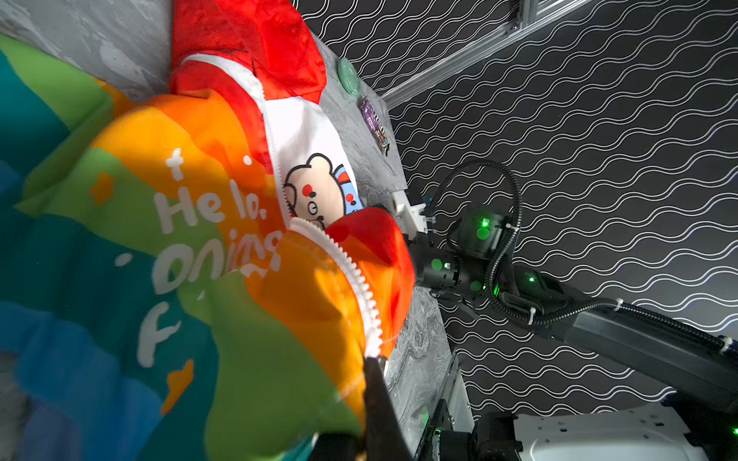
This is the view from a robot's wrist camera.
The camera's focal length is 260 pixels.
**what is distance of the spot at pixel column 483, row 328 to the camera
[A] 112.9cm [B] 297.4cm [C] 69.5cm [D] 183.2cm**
[C]

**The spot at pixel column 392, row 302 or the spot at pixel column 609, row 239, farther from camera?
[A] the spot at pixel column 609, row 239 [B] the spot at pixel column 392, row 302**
[A]

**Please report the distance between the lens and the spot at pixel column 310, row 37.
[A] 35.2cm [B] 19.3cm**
[A]

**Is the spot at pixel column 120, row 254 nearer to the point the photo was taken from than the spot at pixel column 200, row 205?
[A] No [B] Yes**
[B]

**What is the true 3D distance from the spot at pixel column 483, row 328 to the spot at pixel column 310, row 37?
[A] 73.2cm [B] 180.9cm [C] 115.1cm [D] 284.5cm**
[A]

